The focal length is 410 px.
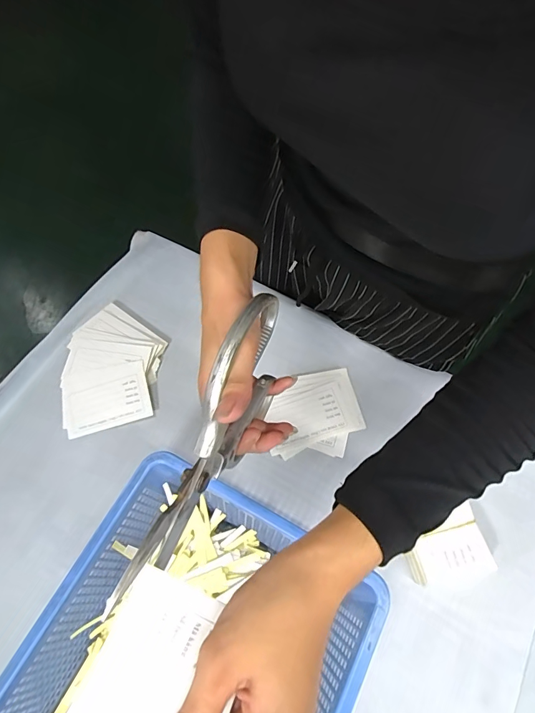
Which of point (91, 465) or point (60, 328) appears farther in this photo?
point (60, 328)

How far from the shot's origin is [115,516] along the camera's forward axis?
0.354m

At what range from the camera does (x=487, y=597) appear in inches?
15.82

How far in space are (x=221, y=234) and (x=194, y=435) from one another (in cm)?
27.4

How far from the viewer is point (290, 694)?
173mm

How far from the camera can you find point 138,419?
484mm

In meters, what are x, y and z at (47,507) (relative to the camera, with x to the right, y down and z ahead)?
(-0.245, 0.168, 0.456)

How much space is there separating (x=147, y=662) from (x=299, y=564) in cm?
8.6

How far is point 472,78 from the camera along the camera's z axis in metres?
0.153

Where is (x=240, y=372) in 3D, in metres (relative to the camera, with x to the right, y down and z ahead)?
(-0.016, 0.009, 0.237)

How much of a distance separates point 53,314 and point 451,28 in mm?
1561

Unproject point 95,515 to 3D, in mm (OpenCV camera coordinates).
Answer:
(-192, 178, 455)

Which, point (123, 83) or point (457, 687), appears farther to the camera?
point (123, 83)

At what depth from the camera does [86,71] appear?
163.3 centimetres

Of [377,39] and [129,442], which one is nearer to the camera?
[377,39]

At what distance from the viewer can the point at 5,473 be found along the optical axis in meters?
0.472

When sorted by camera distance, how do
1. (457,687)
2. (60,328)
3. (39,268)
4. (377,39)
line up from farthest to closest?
1. (39,268)
2. (60,328)
3. (457,687)
4. (377,39)

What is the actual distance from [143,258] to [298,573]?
1.620ft

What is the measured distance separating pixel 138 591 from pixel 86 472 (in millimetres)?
295

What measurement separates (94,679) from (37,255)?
1.594m

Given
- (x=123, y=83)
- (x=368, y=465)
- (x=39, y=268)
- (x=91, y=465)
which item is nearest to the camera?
(x=368, y=465)

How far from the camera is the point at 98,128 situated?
64.44 inches

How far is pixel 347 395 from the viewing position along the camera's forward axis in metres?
0.492
